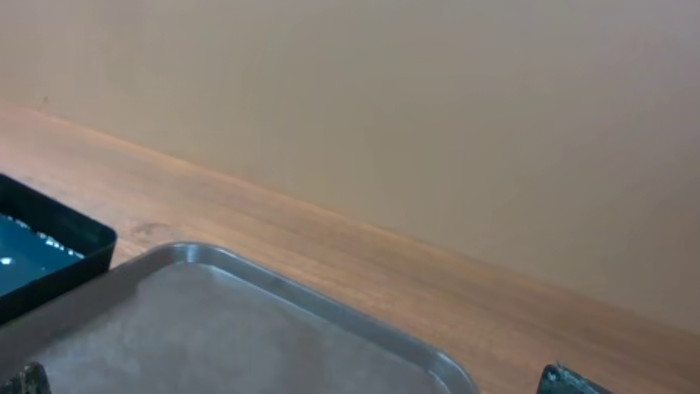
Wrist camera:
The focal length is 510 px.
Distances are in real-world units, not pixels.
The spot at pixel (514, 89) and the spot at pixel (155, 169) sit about 44.4 cm from each other.
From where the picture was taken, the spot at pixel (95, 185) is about 55.8 cm away.
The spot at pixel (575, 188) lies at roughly 57.8 cm from the camera.
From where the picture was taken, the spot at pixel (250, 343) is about 38.1 cm away.
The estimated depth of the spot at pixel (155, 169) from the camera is 64.1 cm.
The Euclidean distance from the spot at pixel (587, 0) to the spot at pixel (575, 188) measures 19.2 cm.
